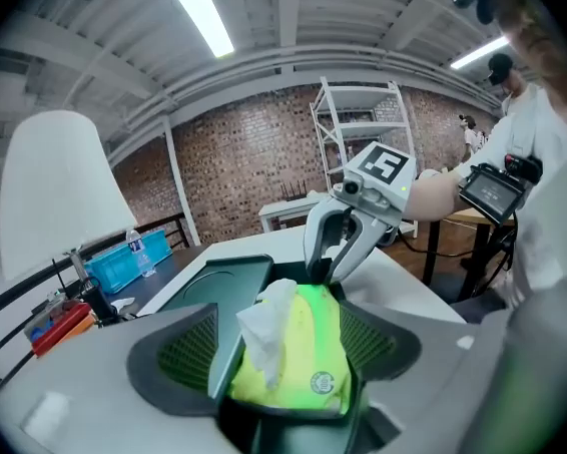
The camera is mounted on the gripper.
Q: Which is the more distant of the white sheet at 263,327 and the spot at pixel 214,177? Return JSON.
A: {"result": "spot at pixel 214,177"}
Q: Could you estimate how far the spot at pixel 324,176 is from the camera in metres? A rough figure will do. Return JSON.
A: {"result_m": 2.05}
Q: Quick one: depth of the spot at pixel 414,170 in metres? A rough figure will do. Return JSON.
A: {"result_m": 0.14}
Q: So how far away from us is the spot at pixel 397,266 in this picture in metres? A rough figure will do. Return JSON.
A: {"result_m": 0.25}
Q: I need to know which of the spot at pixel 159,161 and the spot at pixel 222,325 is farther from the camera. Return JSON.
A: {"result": "spot at pixel 159,161"}
